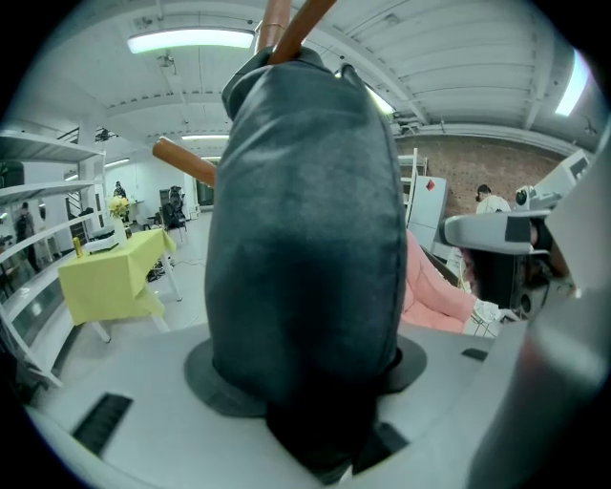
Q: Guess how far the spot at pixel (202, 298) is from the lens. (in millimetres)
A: Roughly 1229 millimetres
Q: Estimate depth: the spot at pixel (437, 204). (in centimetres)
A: Roughly 182.1 centimetres
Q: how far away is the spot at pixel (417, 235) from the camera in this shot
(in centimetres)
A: Roughly 220.6 centimetres
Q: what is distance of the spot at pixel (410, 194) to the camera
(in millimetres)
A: Roughly 2167 millimetres
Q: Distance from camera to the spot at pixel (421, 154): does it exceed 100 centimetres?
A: Yes
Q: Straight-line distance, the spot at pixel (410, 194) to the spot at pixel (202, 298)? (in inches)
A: Roughly 132.3 inches
